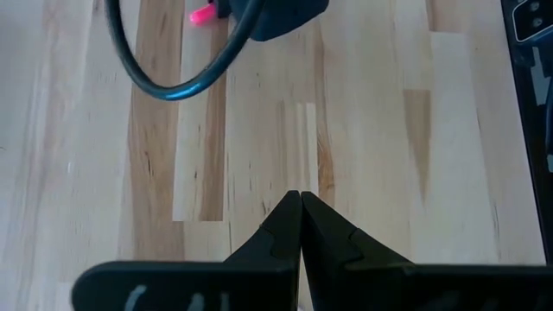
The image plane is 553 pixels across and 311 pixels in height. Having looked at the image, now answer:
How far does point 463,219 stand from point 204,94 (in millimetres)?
279

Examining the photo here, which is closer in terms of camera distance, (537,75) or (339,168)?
(339,168)

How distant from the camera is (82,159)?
24.4 cm

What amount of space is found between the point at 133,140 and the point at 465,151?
0.325m

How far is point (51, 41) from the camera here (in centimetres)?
26.0

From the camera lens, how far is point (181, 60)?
0.271 m

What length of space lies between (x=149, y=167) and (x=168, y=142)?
2.8 cm

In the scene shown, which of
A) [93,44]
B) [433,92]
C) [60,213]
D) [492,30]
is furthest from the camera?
[492,30]

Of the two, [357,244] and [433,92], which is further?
[433,92]

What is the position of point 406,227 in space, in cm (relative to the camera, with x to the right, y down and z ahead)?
(12.1, 6.6, 26.4)

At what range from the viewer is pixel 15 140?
0.789ft

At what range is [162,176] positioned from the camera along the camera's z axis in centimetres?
24.9

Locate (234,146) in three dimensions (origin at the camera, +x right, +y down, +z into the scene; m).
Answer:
(-0.041, -0.011, 0.261)

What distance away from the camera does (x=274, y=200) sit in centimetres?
25.5

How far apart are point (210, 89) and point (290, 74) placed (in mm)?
80

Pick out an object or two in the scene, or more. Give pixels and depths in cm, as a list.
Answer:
- pink marker (200, 14): 27.8 cm

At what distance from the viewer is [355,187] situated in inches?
10.46

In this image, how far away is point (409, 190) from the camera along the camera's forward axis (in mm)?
271
